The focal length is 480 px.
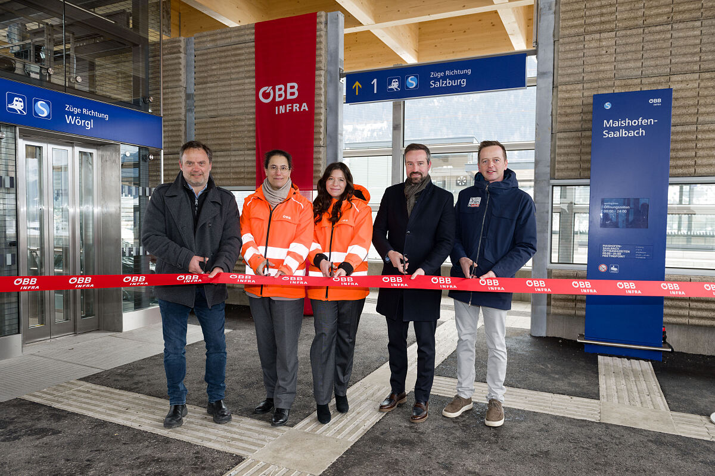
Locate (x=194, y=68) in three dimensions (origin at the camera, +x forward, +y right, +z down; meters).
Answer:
(7.71, -2.64, -2.75)

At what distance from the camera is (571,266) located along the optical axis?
18.6ft

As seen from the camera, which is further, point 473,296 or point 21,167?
point 21,167

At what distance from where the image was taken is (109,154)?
19.7 feet

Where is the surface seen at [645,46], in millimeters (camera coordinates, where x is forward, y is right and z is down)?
(5238, 3174, -2117)

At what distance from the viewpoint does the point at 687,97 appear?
16.8 ft

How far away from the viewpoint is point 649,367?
15.3 ft

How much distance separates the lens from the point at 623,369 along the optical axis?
180 inches

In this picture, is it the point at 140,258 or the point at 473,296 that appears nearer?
the point at 473,296

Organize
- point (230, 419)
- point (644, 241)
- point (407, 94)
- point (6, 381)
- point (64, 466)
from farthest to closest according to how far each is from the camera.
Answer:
point (407, 94) > point (644, 241) > point (6, 381) > point (230, 419) > point (64, 466)

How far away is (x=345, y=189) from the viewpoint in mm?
3225

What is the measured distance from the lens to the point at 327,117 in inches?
267

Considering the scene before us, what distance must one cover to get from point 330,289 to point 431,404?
1.28m

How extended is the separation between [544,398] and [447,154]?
5193 mm

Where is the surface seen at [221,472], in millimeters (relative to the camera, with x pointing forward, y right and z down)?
(2572, -733, 1269)

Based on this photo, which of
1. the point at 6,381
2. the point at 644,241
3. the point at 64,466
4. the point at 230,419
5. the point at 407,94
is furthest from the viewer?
the point at 407,94

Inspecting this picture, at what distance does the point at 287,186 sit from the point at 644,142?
3.89 m

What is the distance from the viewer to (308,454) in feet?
9.04

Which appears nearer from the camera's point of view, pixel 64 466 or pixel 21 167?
pixel 64 466

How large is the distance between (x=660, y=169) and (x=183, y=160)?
457 cm

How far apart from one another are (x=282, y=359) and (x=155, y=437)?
91 cm

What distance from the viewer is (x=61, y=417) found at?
3303 millimetres

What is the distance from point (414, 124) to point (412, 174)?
17.5ft
